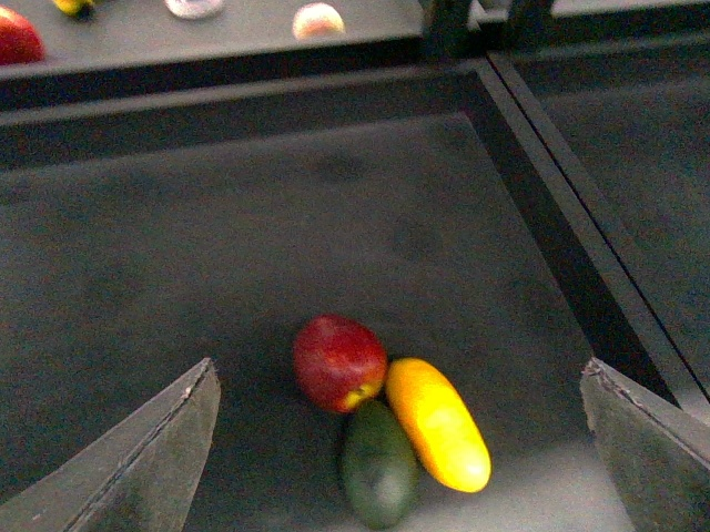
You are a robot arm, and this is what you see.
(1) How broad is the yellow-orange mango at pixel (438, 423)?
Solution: It measures about 54 mm.
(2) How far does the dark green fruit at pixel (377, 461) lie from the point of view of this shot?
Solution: 336 mm, roughly.
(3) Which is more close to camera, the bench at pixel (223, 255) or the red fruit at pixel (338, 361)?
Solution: The nearer one is the red fruit.
